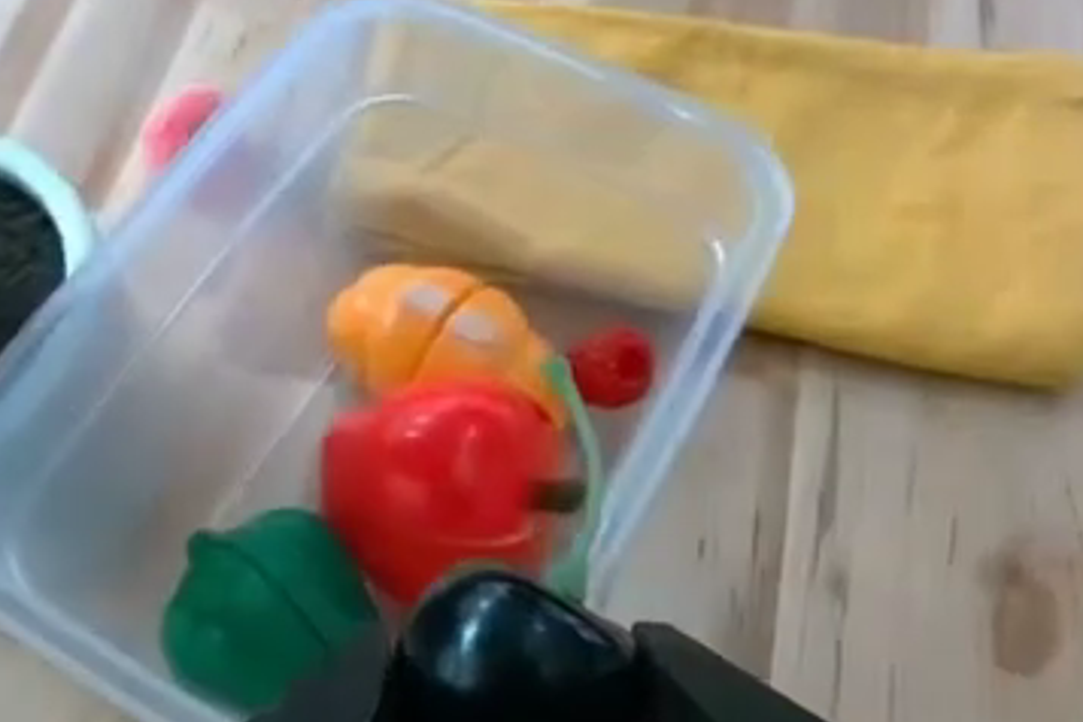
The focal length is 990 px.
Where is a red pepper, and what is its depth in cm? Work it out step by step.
Pixel: (447, 456)
Opposite edges: (326, 514), (565, 457)
Span in pixels = sqrt((565 - 326)^2 + (514 - 457)^2) = 246 px
Actual span: about 5.8 cm
Depth = focal length * actual span / span in pixels = 990 * 5.8 / 246 = 23.3 cm
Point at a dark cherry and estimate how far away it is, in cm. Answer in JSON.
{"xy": [514, 678], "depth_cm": 9.2}
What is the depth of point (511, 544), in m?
0.223
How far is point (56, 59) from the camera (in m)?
0.341
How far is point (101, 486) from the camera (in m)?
0.243
